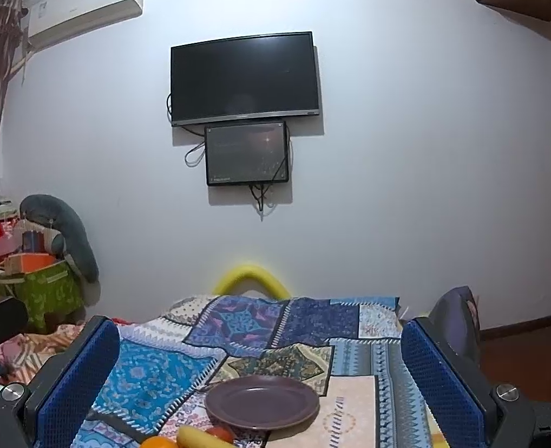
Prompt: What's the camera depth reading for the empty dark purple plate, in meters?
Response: 0.53

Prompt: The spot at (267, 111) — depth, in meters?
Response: 1.50

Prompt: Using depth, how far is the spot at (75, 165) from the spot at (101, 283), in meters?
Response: 0.70

